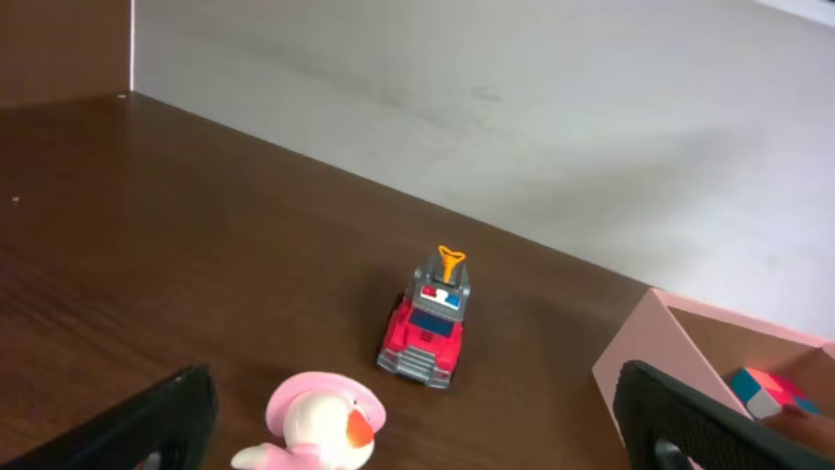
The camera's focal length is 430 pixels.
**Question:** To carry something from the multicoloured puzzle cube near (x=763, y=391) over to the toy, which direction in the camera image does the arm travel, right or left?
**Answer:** left

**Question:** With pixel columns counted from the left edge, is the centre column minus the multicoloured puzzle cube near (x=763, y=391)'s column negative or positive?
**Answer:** negative

